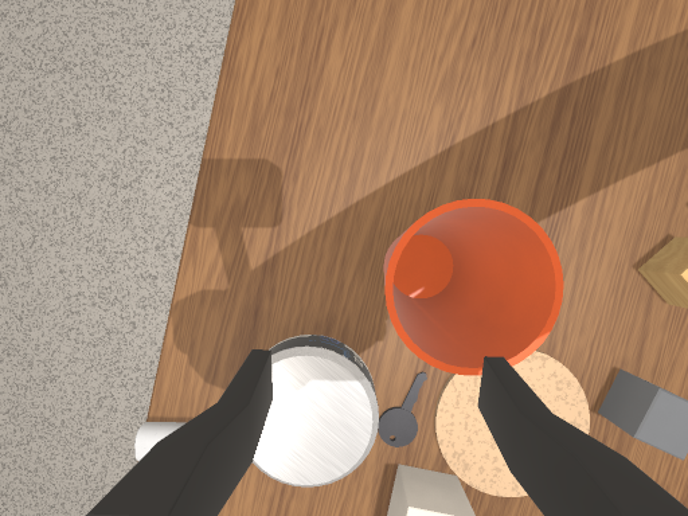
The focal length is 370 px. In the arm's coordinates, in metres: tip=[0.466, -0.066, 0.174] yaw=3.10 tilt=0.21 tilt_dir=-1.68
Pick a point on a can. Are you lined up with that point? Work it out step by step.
Can: pixel (317, 413)
Where the gripper would land: (361, 312)
Error right in the picture ≈ -0.025 m
Error up in the picture ≈ -0.052 m
Picture right, in the arm's axes = (cos(yaw), sin(yaw)) = (cos(3.10), sin(3.10)) = (-0.999, 0.042)
Picture up, in the arm's axes = (-sin(yaw), cos(yaw)) = (-0.042, -0.999)
Move = error right * picture right + error up * picture up = -0.025 * (-0.999, 0.042) + (-0.052) * (-0.042, -0.999) = (0.027, 0.051) m
New position = tip + move = (0.466, -0.066) + (0.027, 0.051) = (0.493, -0.015) m
Distance to move = sqrt(0.027^2 + 0.051^2) = 0.058 m
Lined up (within 0.02 m)? 0.058 >= 0.02, so no
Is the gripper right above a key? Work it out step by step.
Key: pixel (402, 418)
Where the gripper would land: (361, 312)
Error right in the picture ≈ 0.029 m
Error up in the picture ≈ -0.071 m
Picture right, in the arm's axes = (cos(yaw), sin(yaw)) = (cos(3.10), sin(3.10)) = (-0.999, 0.042)
Picture up, in the arm's axes = (-sin(yaw), cos(yaw)) = (-0.042, -0.999)
Move = error right * picture right + error up * picture up = 0.029 * (-0.999, 0.042) + (-0.071) * (-0.042, -0.999) = (-0.026, 0.072) m
New position = tip + move = (0.466, -0.066) + (-0.026, 0.072) = (0.440, 0.006) m
Distance to move = sqrt((-0.026)^2 + 0.072^2) = 0.077 m
Lined up (within 0.02 m)? 0.077 >= 0.02, so no
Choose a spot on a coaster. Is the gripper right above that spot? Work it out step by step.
Coaster: pixel (473, 436)
Where the gripper would land: (361, 312)
Error right in the picture ≈ 0.076 m
Error up in the picture ≈ -0.080 m
Picture right, in the arm's axes = (cos(yaw), sin(yaw)) = (cos(3.10), sin(3.10)) = (-0.999, 0.042)
Picture up, in the arm's axes = (-sin(yaw), cos(yaw)) = (-0.042, -0.999)
Move = error right * picture right + error up * picture up = 0.076 * (-0.999, 0.042) + (-0.080) * (-0.042, -0.999) = (-0.073, 0.083) m
New position = tip + move = (0.466, -0.066) + (-0.073, 0.083) = (0.393, 0.017) m
Distance to move = sqrt((-0.073)^2 + 0.083^2) = 0.111 m
Lined up (within 0.02 m)? 0.111 >= 0.02, so no
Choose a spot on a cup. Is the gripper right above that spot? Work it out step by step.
Cup: pixel (473, 285)
Where the gripper would land: (361, 312)
Error right in the picture ≈ 0.060 m
Error up in the picture ≈ 0.025 m
Picture right, in the arm's axes = (cos(yaw), sin(yaw)) = (cos(3.10), sin(3.10)) = (-0.999, 0.042)
Picture up, in the arm's axes = (-sin(yaw), cos(yaw)) = (-0.042, -0.999)
Move = error right * picture right + error up * picture up = 0.060 * (-0.999, 0.042) + 0.025 * (-0.042, -0.999) = (-0.061, -0.022) m
New position = tip + move = (0.466, -0.066) + (-0.061, -0.022) = (0.405, -0.088) m
Distance to move = sqrt((-0.061)^2 + (-0.022)^2) = 0.065 m
Lined up (within 0.02 m)? 0.065 >= 0.02, so no
